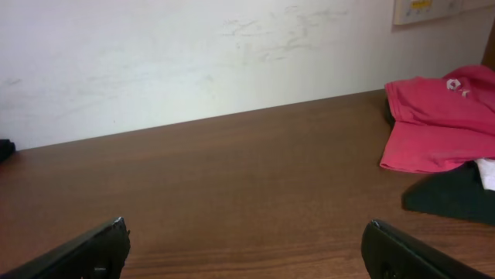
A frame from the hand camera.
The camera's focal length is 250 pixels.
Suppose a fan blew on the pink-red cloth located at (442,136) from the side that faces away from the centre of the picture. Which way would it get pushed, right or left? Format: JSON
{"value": "left"}
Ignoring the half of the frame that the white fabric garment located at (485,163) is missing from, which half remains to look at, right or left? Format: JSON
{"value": "right"}
